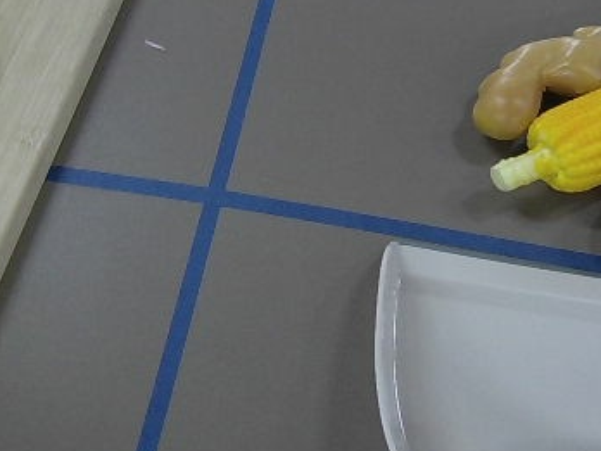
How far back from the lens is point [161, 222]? 46.5 cm
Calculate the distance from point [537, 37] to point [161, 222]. 26.1 cm
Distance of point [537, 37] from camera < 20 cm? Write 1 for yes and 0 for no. 0
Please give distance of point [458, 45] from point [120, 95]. 21.2 cm
